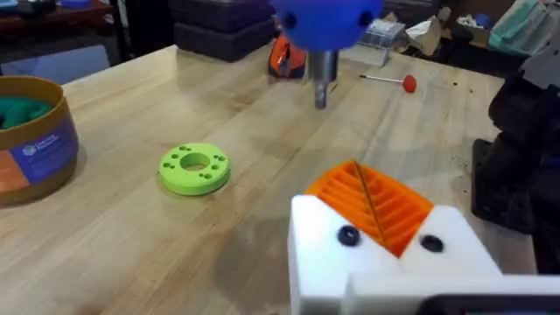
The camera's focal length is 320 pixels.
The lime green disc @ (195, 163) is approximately 8.5 centimeters in width.
